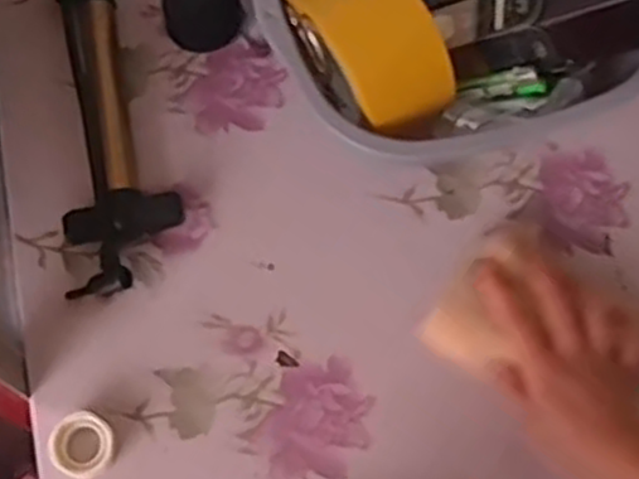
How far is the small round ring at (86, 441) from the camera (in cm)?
61.3
